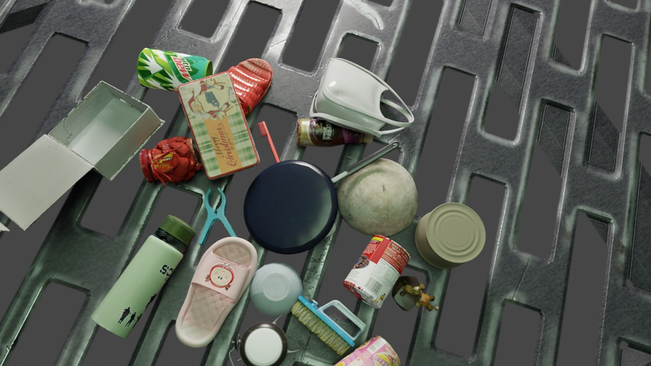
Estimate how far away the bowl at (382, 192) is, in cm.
97.6
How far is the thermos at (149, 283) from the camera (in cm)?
88.5
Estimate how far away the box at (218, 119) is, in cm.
96.6
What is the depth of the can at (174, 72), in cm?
101.2
